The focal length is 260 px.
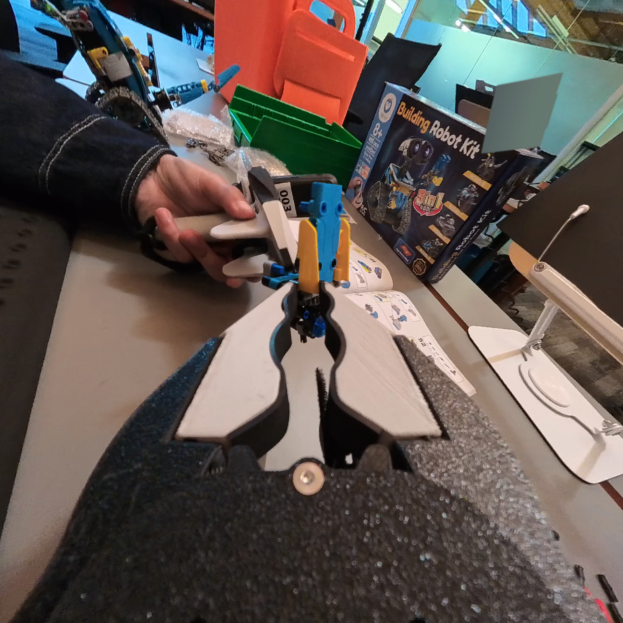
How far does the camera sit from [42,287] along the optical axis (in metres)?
0.207

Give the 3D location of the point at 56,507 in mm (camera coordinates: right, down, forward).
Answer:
(-138, 106, 142)

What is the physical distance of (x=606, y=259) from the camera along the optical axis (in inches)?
11.43

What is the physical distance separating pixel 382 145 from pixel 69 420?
0.617 metres

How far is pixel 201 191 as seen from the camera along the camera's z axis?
23.7cm

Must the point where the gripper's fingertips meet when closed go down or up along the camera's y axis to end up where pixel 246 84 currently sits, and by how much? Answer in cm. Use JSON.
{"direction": "up", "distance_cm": 57.6}

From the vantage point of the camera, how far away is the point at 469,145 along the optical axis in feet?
1.255

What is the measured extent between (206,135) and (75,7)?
0.796 ft

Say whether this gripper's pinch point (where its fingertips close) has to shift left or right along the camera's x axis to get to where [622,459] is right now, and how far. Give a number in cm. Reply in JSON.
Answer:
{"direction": "right", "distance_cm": 40.4}

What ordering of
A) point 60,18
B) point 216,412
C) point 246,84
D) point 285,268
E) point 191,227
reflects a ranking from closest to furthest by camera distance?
point 216,412
point 285,268
point 191,227
point 60,18
point 246,84

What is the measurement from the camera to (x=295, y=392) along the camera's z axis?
0.791 feet

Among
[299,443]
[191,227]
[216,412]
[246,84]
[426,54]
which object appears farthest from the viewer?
[426,54]

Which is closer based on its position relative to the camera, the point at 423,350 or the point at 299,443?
the point at 299,443

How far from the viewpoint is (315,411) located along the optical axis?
0.772 feet

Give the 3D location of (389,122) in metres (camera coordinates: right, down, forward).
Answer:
(0.150, -0.363, 0.501)

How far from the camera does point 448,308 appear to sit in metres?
0.457

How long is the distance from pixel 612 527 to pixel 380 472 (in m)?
0.404

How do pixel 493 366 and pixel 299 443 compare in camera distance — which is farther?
pixel 493 366

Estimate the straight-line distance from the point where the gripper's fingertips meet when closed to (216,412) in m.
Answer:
0.097

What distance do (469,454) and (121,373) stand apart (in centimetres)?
22.8

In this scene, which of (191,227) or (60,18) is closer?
(191,227)

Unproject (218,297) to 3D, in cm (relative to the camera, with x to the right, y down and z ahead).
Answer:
(-10.2, -1.5, 28.5)

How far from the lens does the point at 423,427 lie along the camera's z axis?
6.5cm

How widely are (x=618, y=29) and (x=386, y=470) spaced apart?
5.198 meters

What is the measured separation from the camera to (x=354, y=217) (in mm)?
584

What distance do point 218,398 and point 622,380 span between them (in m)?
3.293

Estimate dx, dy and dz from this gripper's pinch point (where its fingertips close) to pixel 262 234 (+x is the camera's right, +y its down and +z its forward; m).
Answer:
(-0.036, -0.043, 0.044)
